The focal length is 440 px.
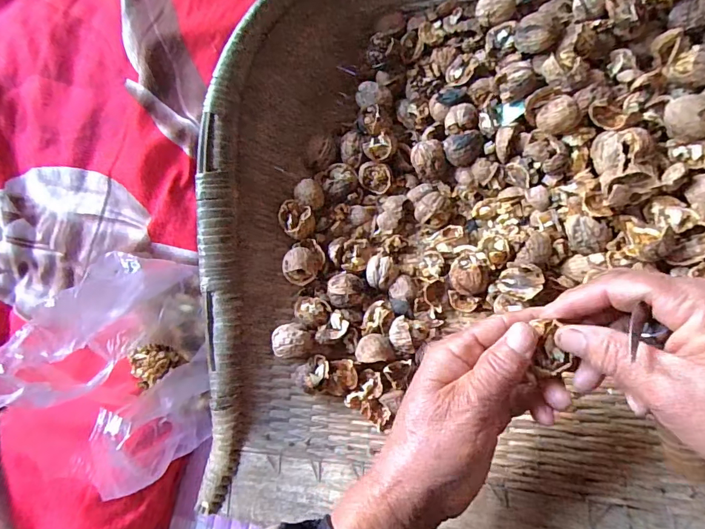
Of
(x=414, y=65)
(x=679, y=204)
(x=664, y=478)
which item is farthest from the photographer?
(x=414, y=65)

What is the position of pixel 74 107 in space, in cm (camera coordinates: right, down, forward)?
(-31.7, -18.0, 49.8)

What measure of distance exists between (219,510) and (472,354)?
0.261m

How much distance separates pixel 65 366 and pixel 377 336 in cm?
27.8

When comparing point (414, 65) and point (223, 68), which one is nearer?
point (223, 68)

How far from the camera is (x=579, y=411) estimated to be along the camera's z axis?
1.008 feet

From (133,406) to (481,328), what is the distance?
25.2 centimetres

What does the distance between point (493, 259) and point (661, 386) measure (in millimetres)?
168

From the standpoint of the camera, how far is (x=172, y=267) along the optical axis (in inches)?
17.28

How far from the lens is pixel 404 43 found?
1.428 feet

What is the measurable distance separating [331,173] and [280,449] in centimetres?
26.0

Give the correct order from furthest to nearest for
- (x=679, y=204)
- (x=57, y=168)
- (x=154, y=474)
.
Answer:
(x=57, y=168), (x=154, y=474), (x=679, y=204)

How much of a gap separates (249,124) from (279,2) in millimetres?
111

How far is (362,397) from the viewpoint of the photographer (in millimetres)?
358

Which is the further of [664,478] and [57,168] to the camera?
[57,168]

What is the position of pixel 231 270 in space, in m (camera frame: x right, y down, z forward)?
(-0.106, 0.006, 0.381)

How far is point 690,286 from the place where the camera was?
0.190 metres

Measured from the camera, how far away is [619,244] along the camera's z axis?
31.6 centimetres

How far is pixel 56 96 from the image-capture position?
19.77 inches

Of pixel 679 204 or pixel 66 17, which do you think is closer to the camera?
pixel 679 204

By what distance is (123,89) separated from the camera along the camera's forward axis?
19.08 inches

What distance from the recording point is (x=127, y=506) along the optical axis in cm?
44.6

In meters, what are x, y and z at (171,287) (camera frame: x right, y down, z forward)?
(-0.170, 0.021, 0.410)
